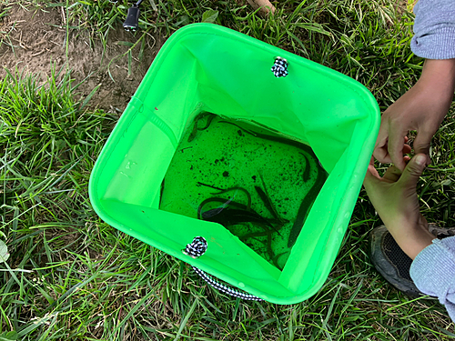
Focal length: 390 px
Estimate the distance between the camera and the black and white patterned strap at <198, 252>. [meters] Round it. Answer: 0.38
